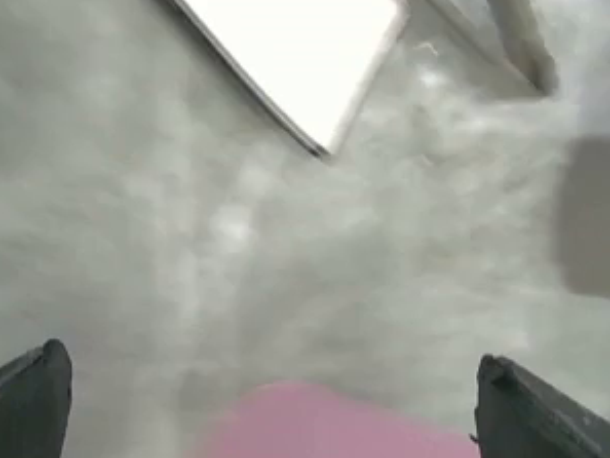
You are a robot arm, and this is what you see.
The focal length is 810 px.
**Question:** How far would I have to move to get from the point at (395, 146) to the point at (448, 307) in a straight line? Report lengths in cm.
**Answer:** 9.5 cm

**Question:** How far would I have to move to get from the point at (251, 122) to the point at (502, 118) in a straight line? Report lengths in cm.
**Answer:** 17.8 cm

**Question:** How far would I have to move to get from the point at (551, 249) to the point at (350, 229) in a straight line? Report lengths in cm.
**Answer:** 18.3 cm

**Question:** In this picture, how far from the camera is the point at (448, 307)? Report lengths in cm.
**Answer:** 42.1 cm

